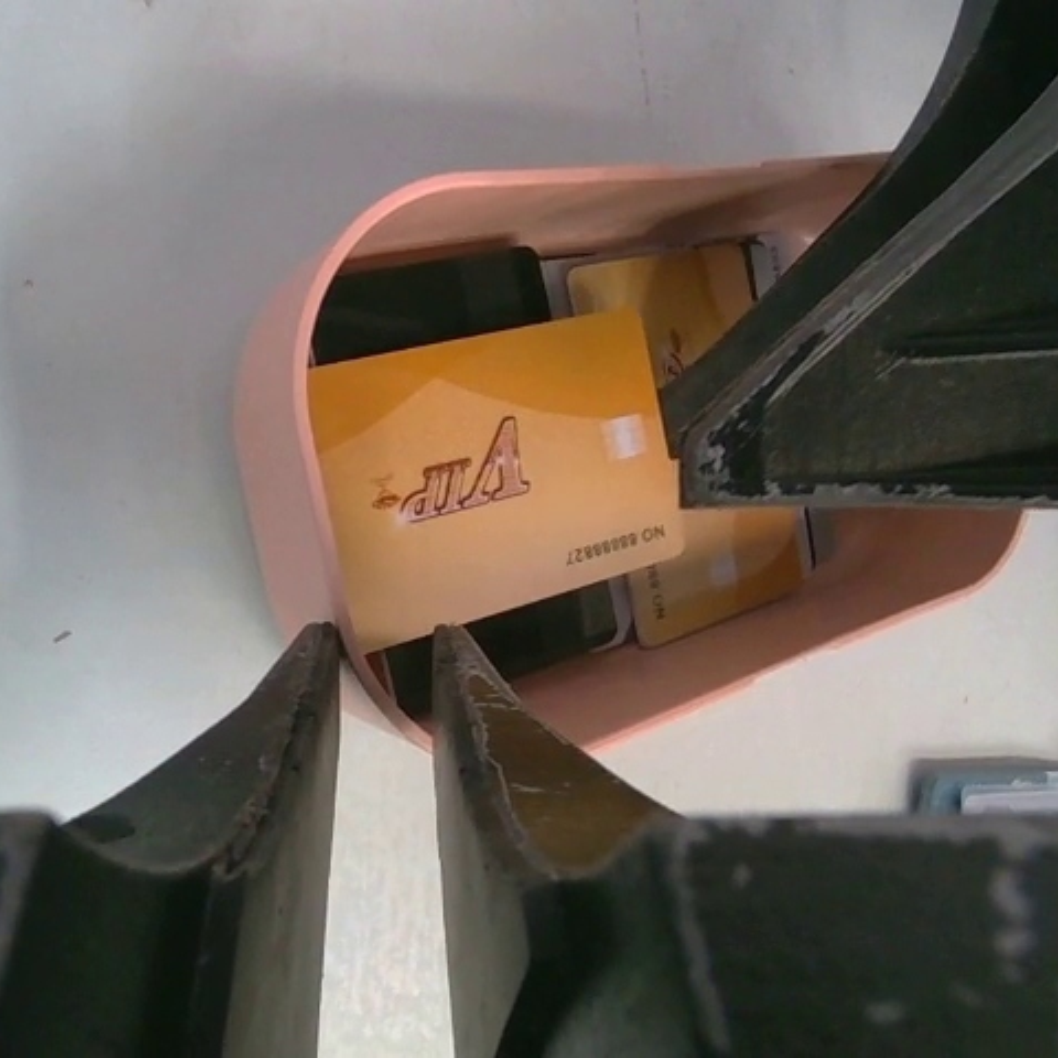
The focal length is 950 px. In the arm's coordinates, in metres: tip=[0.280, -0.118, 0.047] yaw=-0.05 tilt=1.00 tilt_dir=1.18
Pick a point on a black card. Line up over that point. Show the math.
Black card: pixel (428, 300)
Going straight down, the gripper lands at: (290, 630)
Gap right in the image ≈ 0.022 m
Gap up in the image ≈ 0.064 m
Image right, in the arm's axes = (cos(yaw), sin(yaw)) = (cos(-0.05), sin(-0.05)) = (0.999, -0.050)
Image up, in the arm's axes = (-sin(yaw), cos(yaw)) = (0.050, 0.999)
Move = gap right × image right + gap up × image up = 0.022 × (0.999, -0.050) + 0.064 × (0.050, 0.999) = (0.025, 0.063) m
Target = tip + move = (0.280, -0.118) + (0.025, 0.063) = (0.305, -0.055) m
Distance to move = √(0.025² + 0.063²) = 0.068 m
Lined up before moving (within 0.02 m)? 0.068 ≥ 0.02, so no
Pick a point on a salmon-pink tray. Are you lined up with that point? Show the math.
Salmon-pink tray: pixel (278, 452)
Going straight down, the gripper lands at: (290, 630)
Gap right in the image ≈ -0.015 m
Gap up in the image ≈ 0.031 m
Image right, in the arm's axes = (cos(yaw), sin(yaw)) = (cos(-0.05), sin(-0.05)) = (0.999, -0.050)
Image up, in the arm's axes = (-sin(yaw), cos(yaw)) = (0.050, 0.999)
Move = gap right × image right + gap up × image up = -0.015 × (0.999, -0.050) + 0.031 × (0.050, 0.999) = (-0.013, 0.032) m
Target = tip + move = (0.280, -0.118) + (-0.013, 0.032) = (0.267, -0.086) m
Distance to move = √((-0.013)² + 0.032²) = 0.035 m
Lined up (within 0.02 m)? 0.035 ≥ 0.02, so no
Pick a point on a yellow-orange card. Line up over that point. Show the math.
Yellow-orange card: pixel (492, 472)
Going straight down, the gripper lands at: (290, 630)
Gap right in the image ≈ 0.035 m
Gap up in the image ≈ 0.032 m
Image right, in the arm's axes = (cos(yaw), sin(yaw)) = (cos(-0.05), sin(-0.05)) = (0.999, -0.050)
Image up, in the arm's axes = (-sin(yaw), cos(yaw)) = (0.050, 0.999)
Move = gap right × image right + gap up × image up = 0.035 × (0.999, -0.050) + 0.032 × (0.050, 0.999) = (0.037, 0.030) m
Target = tip + move = (0.280, -0.118) + (0.037, 0.030) = (0.317, -0.088) m
Distance to move = √(0.037² + 0.030²) = 0.048 m
Lined up before moving (within 0.02 m)? 0.048 ≥ 0.02, so no
